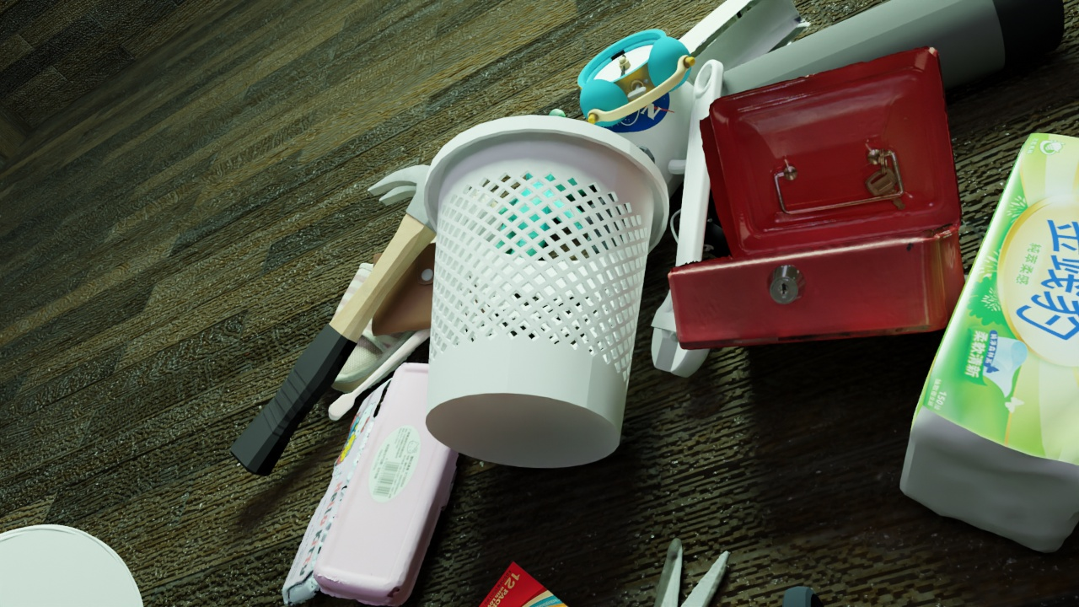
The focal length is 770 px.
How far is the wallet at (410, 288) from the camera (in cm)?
73.8
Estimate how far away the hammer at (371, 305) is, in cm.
72.4
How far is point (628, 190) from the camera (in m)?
0.63
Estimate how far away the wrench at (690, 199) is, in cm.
60.1
